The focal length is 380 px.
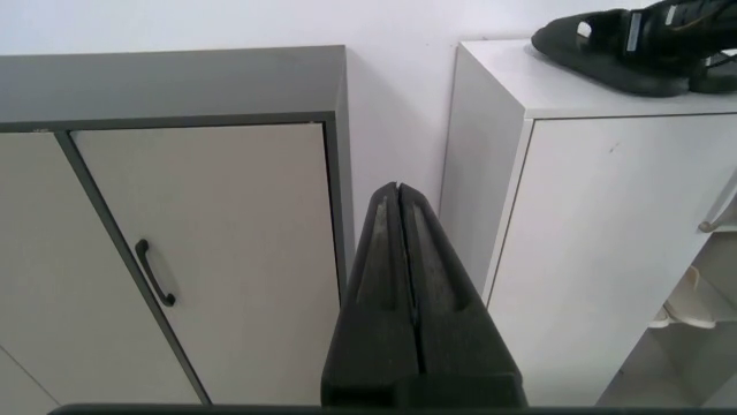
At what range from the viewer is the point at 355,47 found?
1.795 feet

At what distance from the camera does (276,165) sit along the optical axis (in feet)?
1.164

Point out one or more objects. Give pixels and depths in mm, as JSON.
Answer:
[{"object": "grey cabinet", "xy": [207, 231], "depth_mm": 405}]

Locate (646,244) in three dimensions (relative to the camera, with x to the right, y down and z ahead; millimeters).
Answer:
(314, 36, 428)

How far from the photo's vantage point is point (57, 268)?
17.62 inches

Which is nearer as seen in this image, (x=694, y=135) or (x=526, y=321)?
(x=694, y=135)

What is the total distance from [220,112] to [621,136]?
1.160ft

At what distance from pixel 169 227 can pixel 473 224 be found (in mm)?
353

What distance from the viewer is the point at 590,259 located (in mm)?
440

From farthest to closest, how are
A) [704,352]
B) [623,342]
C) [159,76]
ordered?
[704,352]
[623,342]
[159,76]

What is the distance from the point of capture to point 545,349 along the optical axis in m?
0.555

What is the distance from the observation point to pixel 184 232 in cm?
40.7

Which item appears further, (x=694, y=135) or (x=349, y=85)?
(x=349, y=85)

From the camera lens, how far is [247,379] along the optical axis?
59.1cm

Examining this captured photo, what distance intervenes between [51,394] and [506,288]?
2.372 ft

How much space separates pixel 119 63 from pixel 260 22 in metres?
0.186

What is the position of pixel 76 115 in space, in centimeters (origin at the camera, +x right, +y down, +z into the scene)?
(-25.7, -8.6, 34.8)

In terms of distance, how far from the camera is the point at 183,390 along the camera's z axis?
0.610m
